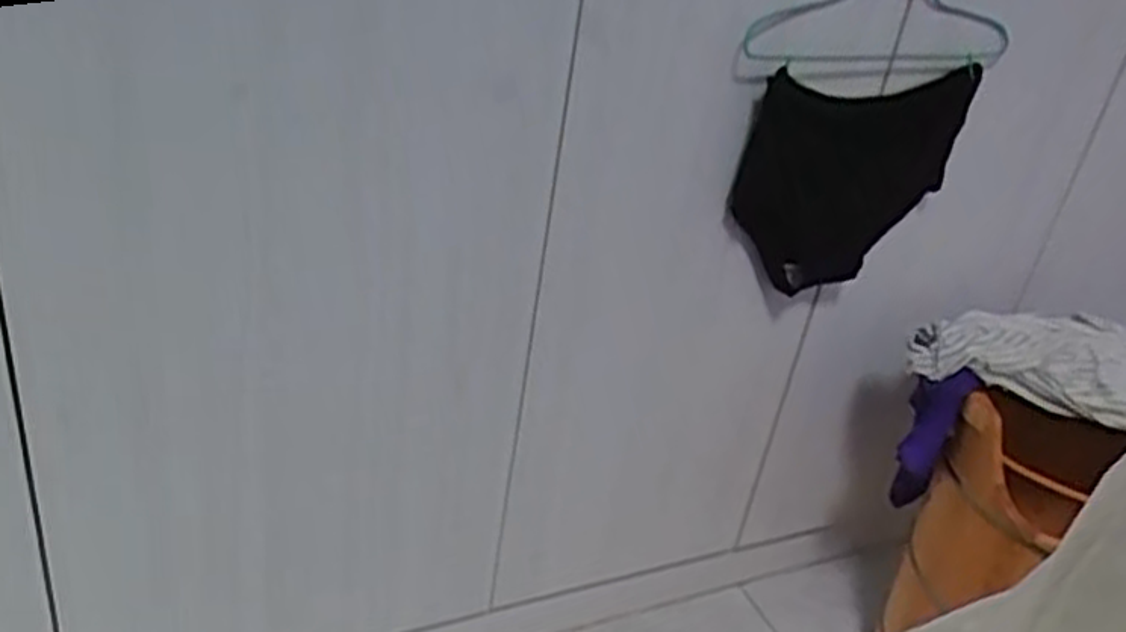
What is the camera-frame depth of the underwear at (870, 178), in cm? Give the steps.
Edges: (979, 64), (776, 289)
True size parallel to the image plane ≈ 31.9 cm
Size in the image = √((979 - 776)² + (289 - 64)²) = 303 px
Focal length ≈ 1000 px
Depth = focal length × true size / size in the image = 1000 × 31.9 / 303 = 105.3 cm
